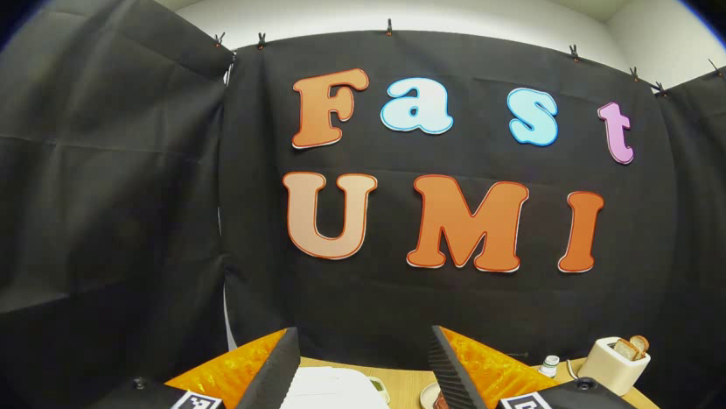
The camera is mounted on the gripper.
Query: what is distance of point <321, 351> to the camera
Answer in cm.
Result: Approx. 92.4 cm.
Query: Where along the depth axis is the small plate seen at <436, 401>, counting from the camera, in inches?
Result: Approx. 21.4 in.
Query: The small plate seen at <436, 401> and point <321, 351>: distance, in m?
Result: Approx. 0.523 m.
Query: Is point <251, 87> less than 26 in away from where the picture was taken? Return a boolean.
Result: False
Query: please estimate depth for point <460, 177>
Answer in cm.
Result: Approx. 83.1 cm.
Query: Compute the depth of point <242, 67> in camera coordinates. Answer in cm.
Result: Approx. 103.4 cm.
